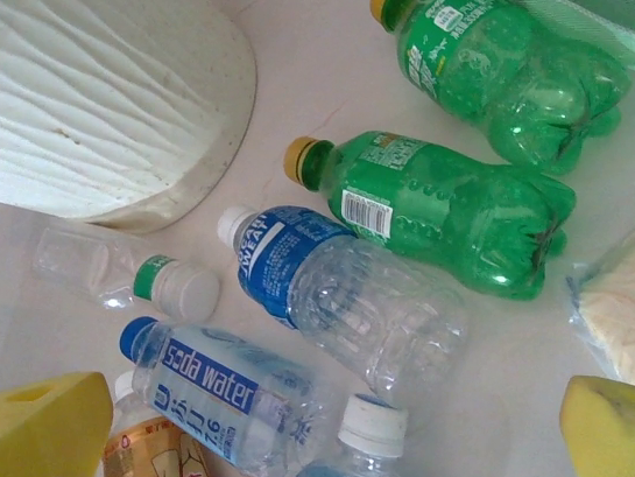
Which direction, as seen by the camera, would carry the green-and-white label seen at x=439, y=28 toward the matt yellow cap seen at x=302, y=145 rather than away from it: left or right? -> left
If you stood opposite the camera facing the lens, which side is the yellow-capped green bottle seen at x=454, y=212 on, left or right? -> left
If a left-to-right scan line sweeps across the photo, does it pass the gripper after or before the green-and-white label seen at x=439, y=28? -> before
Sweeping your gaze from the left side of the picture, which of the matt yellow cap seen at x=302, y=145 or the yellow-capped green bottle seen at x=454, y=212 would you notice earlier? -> the matt yellow cap
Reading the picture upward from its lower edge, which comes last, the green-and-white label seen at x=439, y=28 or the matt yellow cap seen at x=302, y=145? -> the green-and-white label
